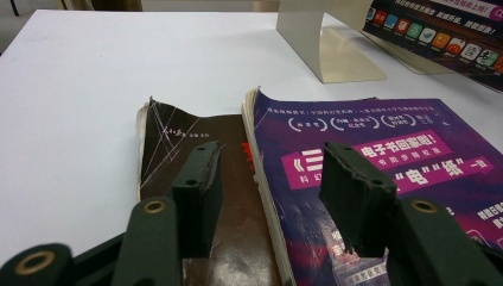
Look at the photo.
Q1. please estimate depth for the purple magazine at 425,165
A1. Around 0.175 m.

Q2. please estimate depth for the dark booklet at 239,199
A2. Around 0.150 m.

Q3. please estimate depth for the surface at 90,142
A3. Around 0.177 m.

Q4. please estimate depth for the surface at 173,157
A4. Around 0.159 m.

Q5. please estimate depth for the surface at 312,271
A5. Around 0.119 m.

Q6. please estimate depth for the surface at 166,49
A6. Around 0.279 m.

